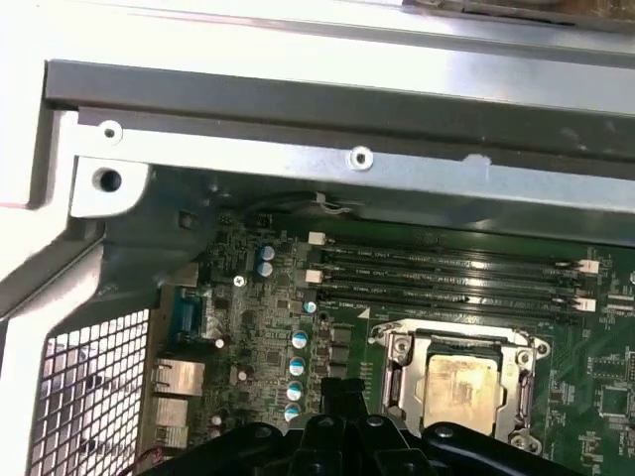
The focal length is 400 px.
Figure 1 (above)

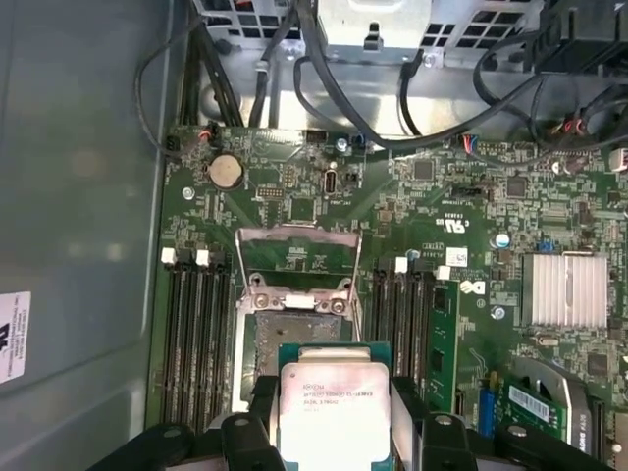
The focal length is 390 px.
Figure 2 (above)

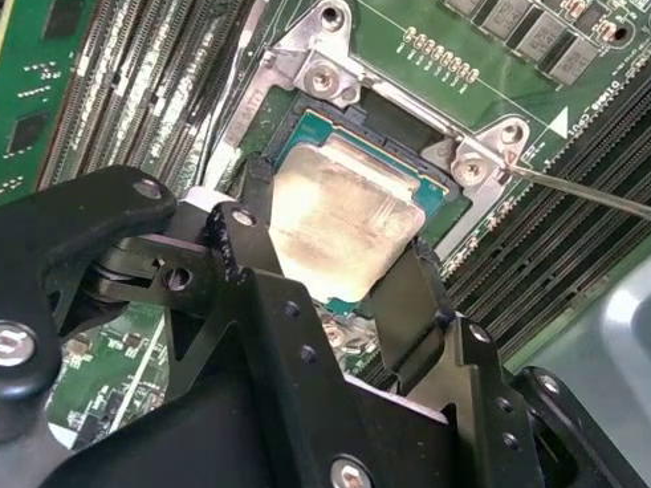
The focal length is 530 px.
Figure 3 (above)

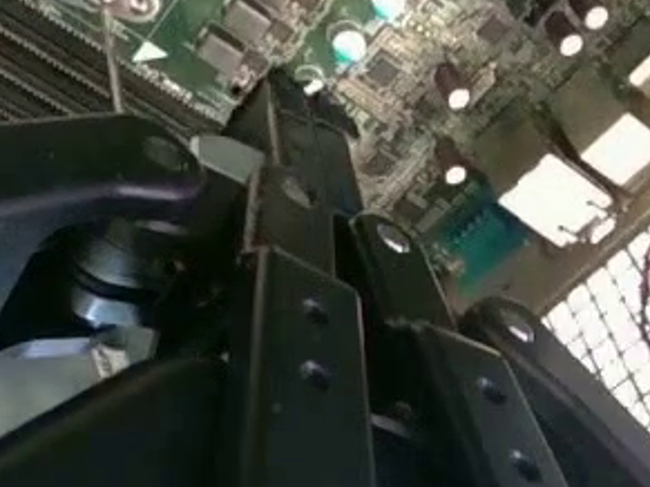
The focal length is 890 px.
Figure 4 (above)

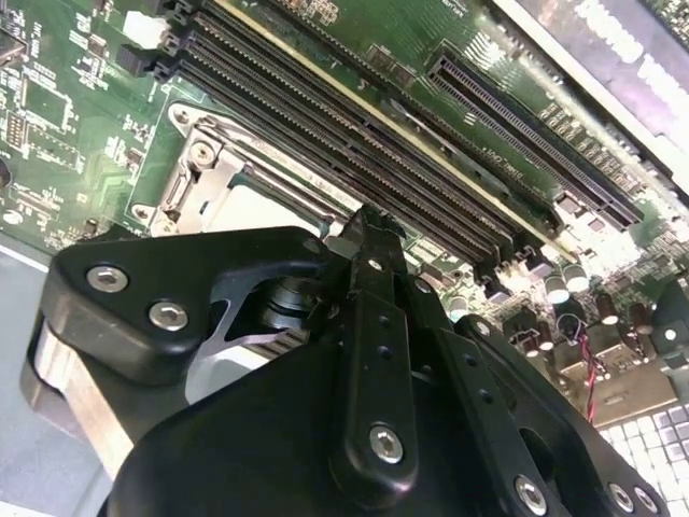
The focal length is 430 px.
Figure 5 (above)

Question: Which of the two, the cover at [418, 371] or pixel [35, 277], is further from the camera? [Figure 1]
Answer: the cover at [418, 371]

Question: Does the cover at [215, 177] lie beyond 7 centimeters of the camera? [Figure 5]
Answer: yes

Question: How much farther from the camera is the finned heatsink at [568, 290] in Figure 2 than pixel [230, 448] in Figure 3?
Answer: 15.9 centimeters

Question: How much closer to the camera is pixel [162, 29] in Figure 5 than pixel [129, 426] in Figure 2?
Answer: 10.8 centimeters

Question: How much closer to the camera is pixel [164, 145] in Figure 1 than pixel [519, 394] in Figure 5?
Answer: 2.1 centimeters

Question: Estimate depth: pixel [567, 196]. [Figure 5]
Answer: 15.0 centimeters

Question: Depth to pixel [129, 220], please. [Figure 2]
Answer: 21.0 centimeters

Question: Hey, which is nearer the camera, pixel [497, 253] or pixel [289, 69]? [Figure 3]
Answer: pixel [289, 69]

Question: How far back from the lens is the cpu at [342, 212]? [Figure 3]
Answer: 14.2 centimeters

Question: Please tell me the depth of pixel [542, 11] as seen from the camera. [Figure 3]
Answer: 12.2 centimeters

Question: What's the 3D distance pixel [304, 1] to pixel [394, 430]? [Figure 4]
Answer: 13.6 centimeters

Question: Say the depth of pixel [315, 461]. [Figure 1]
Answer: 9.0 centimeters

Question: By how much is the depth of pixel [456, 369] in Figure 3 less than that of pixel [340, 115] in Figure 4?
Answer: 5.1 centimeters

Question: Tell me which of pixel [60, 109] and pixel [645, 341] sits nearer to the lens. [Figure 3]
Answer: pixel [60, 109]

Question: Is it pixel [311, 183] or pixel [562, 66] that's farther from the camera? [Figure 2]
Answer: pixel [311, 183]

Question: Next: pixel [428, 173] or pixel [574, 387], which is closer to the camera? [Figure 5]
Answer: pixel [428, 173]

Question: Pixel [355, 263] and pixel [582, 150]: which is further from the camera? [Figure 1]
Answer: pixel [355, 263]

